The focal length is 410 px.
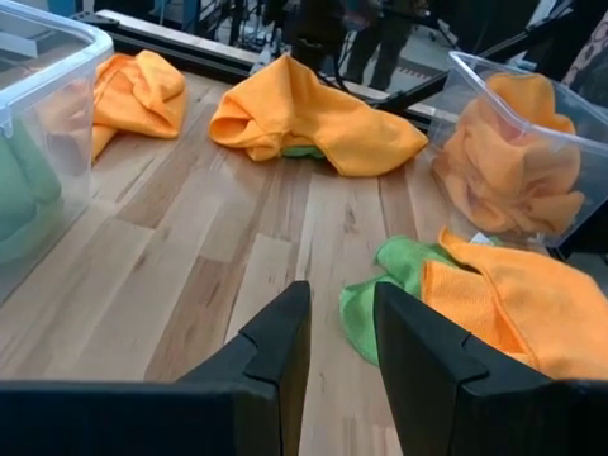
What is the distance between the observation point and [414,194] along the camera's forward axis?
21.37 inches

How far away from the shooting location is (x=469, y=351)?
0.220 ft

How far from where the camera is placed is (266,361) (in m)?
0.063

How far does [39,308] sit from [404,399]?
29.0 centimetres

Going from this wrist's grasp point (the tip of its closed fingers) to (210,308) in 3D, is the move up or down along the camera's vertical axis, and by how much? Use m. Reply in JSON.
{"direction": "down", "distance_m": 0.043}

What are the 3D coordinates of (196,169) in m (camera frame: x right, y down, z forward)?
(-0.120, -0.066, 0.463)

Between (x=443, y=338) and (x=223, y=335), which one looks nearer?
(x=443, y=338)

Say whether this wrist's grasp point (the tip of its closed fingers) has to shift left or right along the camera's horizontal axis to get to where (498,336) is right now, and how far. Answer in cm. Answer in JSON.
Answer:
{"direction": "right", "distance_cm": 14.0}

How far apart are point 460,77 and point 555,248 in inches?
10.03

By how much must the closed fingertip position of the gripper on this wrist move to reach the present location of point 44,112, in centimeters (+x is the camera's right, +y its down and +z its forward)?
(-16.8, -9.0, 13.9)

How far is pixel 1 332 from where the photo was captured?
0.265 metres

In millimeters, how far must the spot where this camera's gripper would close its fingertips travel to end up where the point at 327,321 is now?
240

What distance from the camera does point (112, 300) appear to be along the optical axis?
0.305 meters

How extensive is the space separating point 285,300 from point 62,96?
0.811 feet

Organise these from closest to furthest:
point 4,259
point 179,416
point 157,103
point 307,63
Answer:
point 179,416 → point 4,259 → point 157,103 → point 307,63

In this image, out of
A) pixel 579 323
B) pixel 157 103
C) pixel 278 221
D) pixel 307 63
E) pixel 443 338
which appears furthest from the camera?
pixel 307 63

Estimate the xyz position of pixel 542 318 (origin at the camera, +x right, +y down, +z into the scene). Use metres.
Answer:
(0.194, 0.074, 0.328)

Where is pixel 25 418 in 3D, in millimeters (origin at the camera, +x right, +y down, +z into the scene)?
(-23, 16, 34)

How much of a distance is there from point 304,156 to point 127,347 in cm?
34.4

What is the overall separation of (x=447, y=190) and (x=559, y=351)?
0.289 m

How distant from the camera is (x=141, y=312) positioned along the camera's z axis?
304 millimetres

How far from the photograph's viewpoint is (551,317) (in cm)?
33.1

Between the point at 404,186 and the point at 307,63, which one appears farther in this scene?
the point at 307,63

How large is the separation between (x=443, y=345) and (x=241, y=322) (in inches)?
10.47

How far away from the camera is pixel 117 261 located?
334 millimetres

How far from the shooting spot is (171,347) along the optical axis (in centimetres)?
28.9

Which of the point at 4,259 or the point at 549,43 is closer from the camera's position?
the point at 4,259
